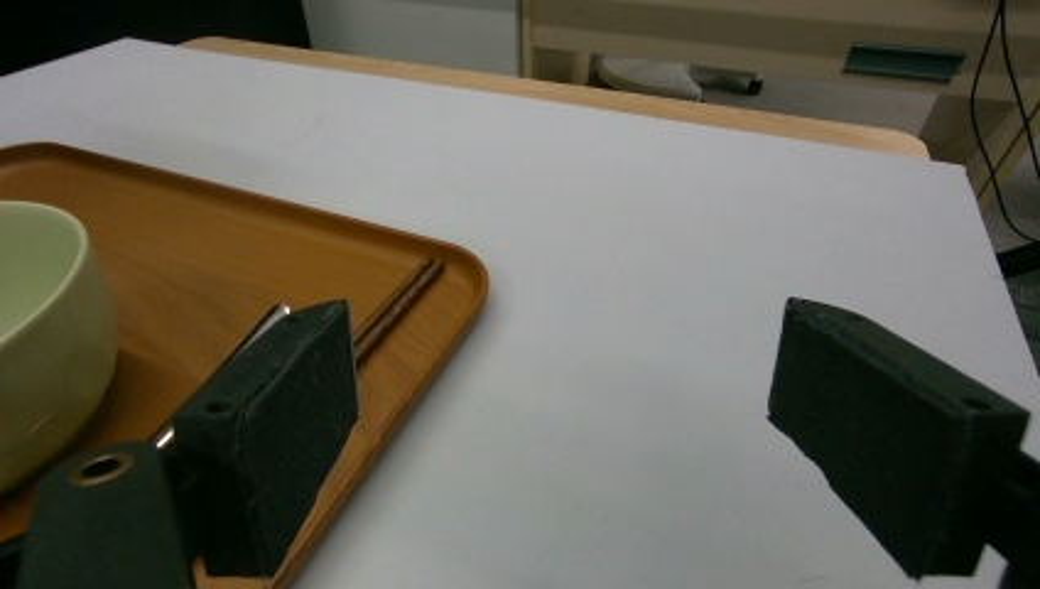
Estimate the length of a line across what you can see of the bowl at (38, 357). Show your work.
Physical size: about 8.8 cm
Opposite edges: (58, 209), (58, 452)
Apparent size = 452 - 209 = 243 px
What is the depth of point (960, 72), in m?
1.083
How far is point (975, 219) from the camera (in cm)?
29.5
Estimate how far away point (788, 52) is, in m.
1.189
